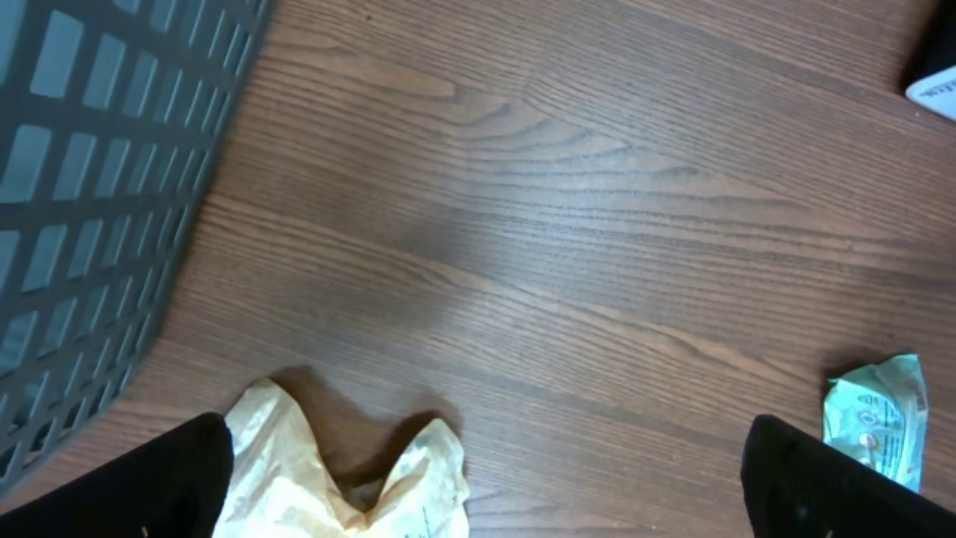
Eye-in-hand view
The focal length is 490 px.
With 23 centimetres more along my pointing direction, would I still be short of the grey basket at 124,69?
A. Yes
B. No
B

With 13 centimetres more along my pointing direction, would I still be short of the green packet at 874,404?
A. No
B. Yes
B

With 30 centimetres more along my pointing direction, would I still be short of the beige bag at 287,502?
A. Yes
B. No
B

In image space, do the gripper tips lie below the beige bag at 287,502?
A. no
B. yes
A

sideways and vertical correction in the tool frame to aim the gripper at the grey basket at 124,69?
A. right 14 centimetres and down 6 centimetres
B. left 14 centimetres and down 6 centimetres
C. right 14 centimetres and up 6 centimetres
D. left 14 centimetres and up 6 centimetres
D

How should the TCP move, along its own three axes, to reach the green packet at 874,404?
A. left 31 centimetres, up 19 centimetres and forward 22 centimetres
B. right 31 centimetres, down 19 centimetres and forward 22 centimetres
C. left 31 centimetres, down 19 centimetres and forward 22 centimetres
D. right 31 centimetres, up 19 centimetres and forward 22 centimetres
B

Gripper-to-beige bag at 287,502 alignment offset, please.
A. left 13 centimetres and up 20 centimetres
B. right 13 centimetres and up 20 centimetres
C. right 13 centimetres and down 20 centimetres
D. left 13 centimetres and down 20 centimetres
D

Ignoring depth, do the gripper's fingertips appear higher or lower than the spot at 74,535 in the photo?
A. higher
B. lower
A

